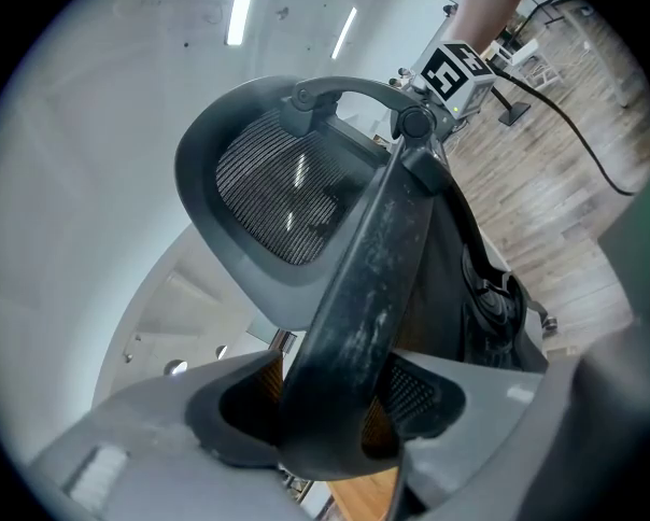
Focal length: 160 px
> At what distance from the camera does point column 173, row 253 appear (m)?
1.123 m.
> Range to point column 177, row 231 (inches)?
44.2 in.
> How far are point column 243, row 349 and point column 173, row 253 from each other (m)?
4.133 m.
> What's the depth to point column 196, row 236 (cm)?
132.4 cm.
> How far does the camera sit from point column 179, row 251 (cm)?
117.8 cm.
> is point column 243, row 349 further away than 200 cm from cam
Yep.
